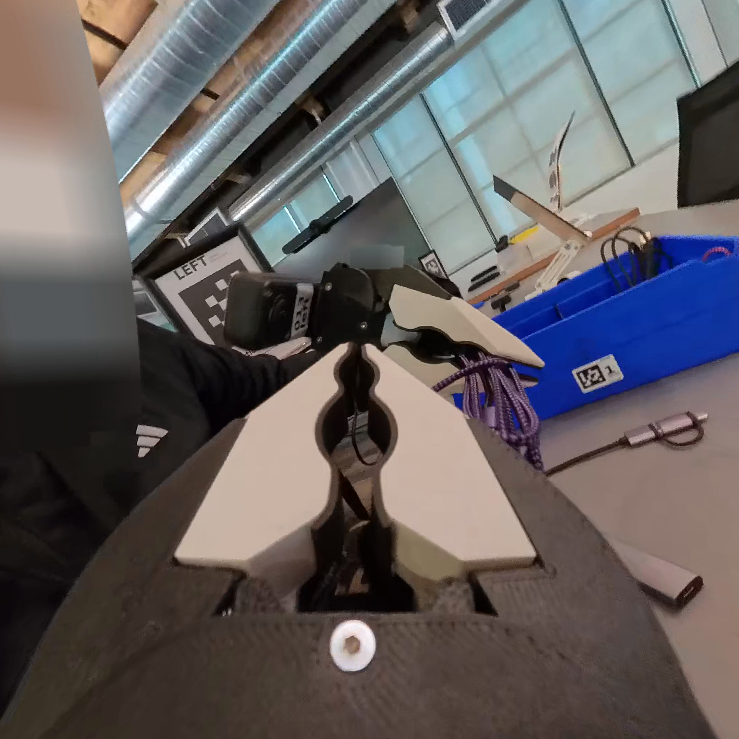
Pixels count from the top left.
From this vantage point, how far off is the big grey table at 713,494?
about 24.6 centimetres
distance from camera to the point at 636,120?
about 417.5 centimetres
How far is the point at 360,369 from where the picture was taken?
about 12.6 centimetres
